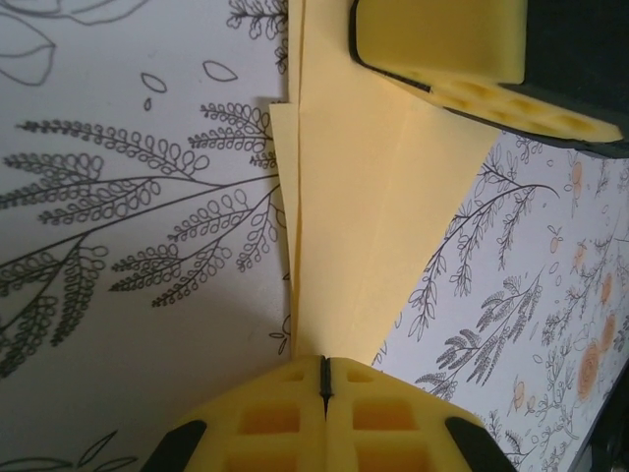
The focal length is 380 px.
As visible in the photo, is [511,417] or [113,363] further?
[511,417]

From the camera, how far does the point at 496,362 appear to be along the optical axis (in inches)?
6.49

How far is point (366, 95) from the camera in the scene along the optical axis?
0.319ft

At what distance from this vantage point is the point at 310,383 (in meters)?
0.076

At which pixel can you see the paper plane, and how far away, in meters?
[373,197], 0.104 meters

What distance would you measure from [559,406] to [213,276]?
0.779 ft

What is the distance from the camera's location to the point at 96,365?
6.7 centimetres

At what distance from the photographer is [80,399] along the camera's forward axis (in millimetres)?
66

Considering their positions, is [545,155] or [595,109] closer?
[595,109]

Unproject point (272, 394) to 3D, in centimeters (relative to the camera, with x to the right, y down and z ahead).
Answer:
(-0.8, 3.0, 7.2)

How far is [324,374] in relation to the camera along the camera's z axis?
80 millimetres

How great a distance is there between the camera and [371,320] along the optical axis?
0.110 meters

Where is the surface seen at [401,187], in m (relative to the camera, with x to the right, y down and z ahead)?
(0.024, -0.014, 0.111)

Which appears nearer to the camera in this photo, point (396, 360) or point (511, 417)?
point (396, 360)

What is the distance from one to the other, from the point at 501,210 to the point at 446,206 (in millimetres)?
40

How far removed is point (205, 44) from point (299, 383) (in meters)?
0.069

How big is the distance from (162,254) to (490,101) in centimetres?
7.8

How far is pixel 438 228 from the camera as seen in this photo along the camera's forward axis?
12.6 centimetres
